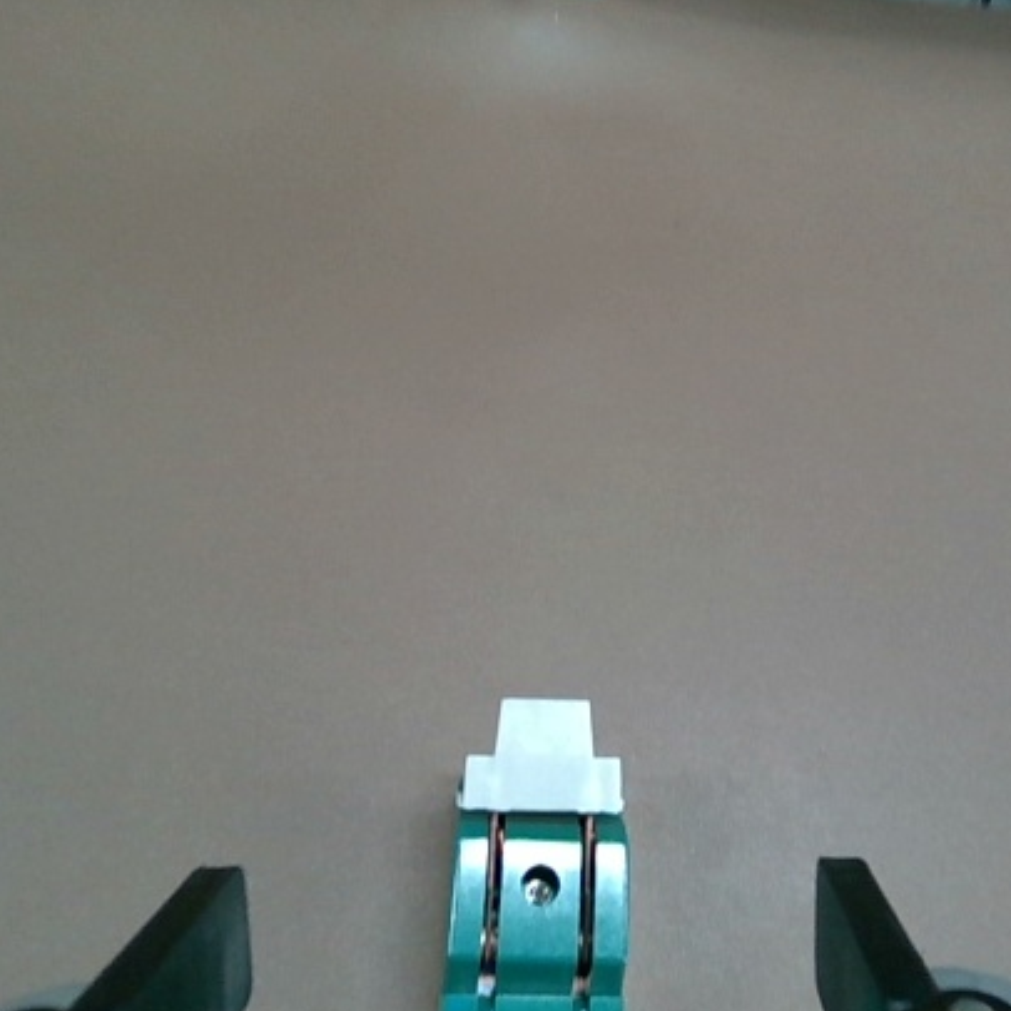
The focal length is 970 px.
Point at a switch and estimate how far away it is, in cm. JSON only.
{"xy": [541, 937], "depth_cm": 21.3}
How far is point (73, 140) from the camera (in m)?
0.365
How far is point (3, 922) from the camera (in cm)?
24.2
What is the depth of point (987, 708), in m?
0.299
